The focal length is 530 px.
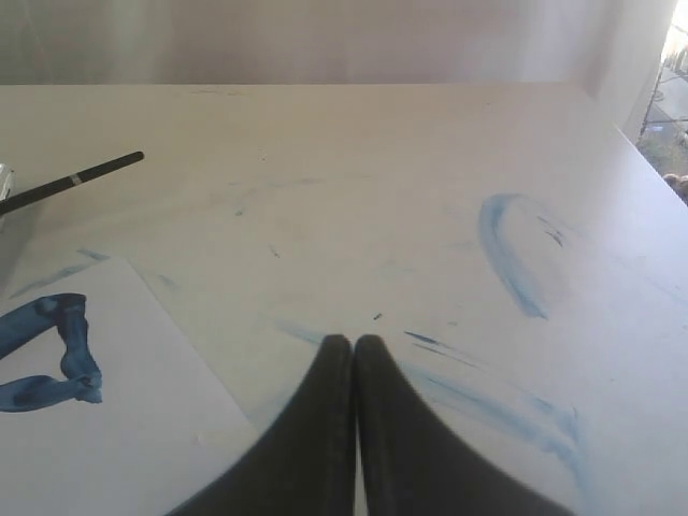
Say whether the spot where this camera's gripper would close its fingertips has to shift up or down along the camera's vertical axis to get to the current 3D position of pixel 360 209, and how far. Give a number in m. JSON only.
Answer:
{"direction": "up", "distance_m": 0.056}

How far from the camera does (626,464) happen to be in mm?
264

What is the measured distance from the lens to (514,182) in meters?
0.494

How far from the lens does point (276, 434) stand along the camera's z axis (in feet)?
0.264

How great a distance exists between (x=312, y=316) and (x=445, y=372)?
9.4cm

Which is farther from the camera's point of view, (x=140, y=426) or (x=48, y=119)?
(x=48, y=119)

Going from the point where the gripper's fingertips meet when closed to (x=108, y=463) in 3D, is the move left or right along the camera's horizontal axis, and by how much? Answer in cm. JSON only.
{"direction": "left", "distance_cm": 11.9}

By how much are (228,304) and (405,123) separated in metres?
0.336

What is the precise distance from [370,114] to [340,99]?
0.061 m

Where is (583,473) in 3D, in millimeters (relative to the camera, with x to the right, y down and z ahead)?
(117, 116, 260)

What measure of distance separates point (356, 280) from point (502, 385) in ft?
0.408

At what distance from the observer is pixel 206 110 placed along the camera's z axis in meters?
0.647

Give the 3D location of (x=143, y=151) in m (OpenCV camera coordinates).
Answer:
(-0.209, -0.088, 0.558)

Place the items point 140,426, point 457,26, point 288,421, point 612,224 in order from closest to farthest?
point 288,421, point 140,426, point 612,224, point 457,26

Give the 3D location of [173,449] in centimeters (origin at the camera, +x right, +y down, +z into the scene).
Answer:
(-8.7, 11.0, 27.4)

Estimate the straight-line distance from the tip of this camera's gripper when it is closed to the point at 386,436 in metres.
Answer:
0.042

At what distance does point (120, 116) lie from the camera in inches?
24.95

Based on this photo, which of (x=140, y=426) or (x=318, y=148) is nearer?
(x=140, y=426)

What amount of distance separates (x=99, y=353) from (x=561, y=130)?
1.648 feet

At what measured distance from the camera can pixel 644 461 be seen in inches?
10.45

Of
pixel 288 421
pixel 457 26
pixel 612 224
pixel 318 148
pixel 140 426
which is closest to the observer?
pixel 288 421

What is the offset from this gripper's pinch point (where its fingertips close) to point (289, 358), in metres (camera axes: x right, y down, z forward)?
(-0.034, 0.042, 0.203)

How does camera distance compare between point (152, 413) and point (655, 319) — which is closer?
point (152, 413)

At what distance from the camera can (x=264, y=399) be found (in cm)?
29.9

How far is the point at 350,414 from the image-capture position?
0.103m

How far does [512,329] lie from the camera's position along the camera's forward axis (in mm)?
340

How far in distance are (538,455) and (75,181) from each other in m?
0.403
